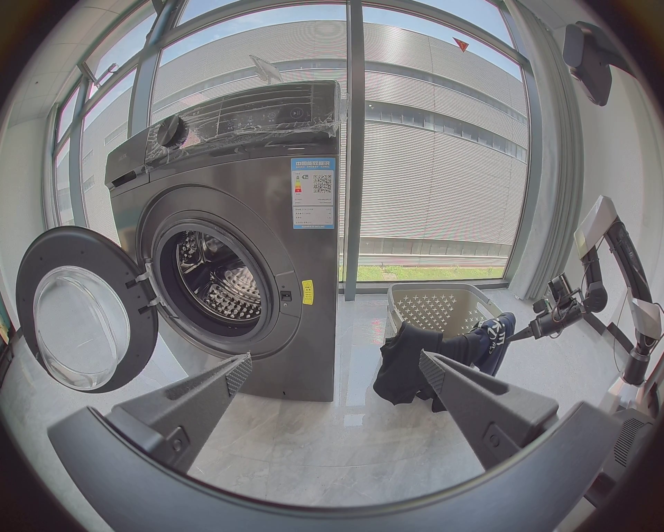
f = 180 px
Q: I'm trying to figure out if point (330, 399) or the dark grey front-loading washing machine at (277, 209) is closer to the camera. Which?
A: The closer one is the dark grey front-loading washing machine at (277, 209).
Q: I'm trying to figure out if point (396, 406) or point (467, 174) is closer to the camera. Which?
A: The closer one is point (396, 406).
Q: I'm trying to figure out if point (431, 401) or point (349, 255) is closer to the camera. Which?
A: The closer one is point (431, 401).
